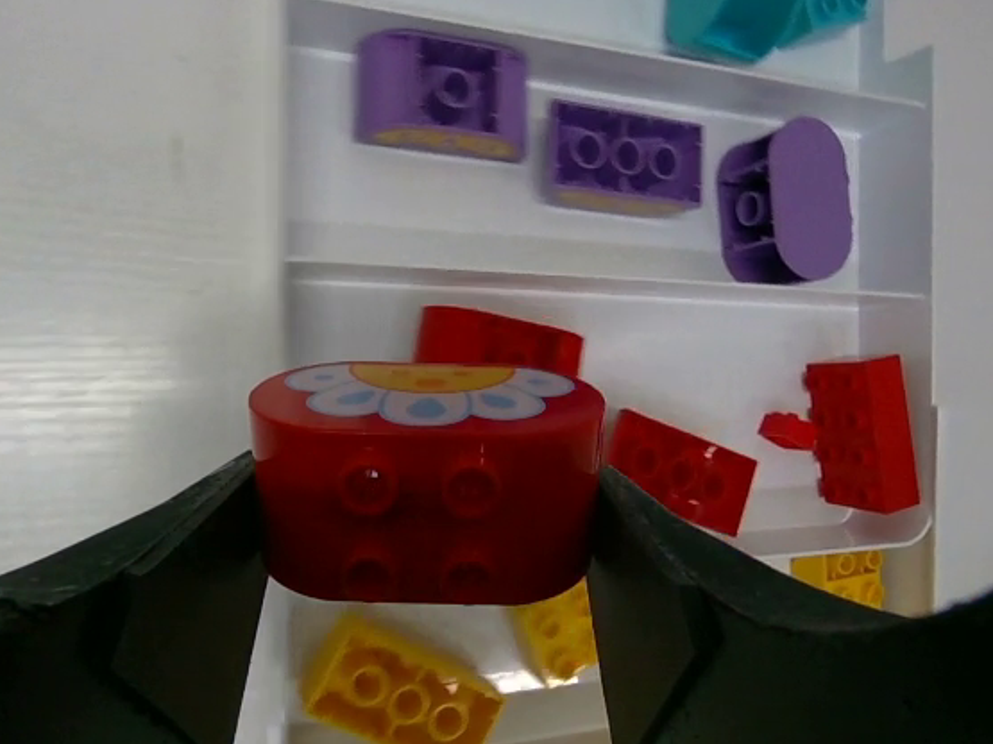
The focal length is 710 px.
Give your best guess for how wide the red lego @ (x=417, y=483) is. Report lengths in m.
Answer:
around 0.058 m
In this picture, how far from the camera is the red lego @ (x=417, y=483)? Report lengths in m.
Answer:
around 0.112 m
